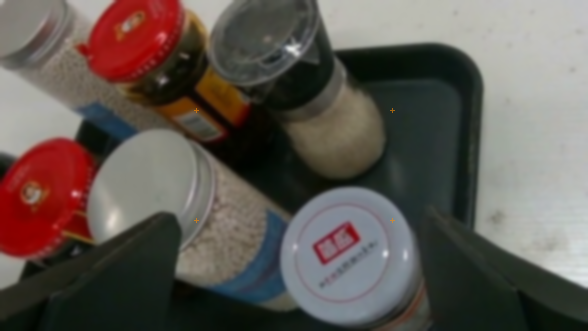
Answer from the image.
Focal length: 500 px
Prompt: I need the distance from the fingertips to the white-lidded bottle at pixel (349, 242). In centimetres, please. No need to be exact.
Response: ~8 cm

